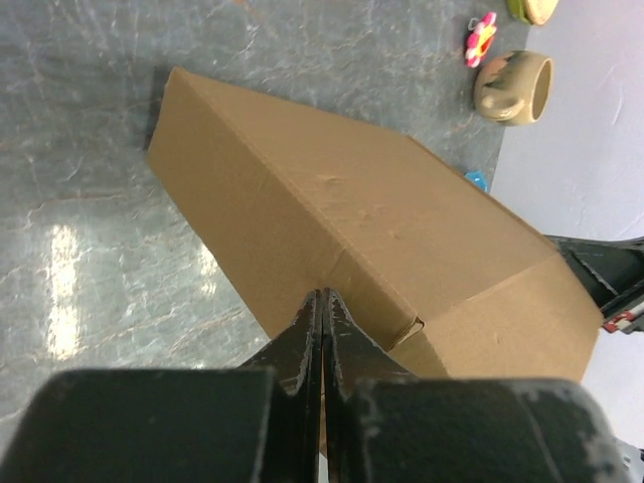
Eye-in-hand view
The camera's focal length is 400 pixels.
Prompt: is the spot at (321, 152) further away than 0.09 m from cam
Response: yes

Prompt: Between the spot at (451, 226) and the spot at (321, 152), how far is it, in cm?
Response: 8.7 cm or so.

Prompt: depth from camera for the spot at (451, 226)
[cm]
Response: It's roughly 23.2 cm from the lens.

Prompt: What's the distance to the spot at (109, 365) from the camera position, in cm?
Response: Depth: 25.9 cm.

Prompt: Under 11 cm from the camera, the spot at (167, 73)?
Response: no

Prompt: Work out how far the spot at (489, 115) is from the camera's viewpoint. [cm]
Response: That's 54.1 cm.

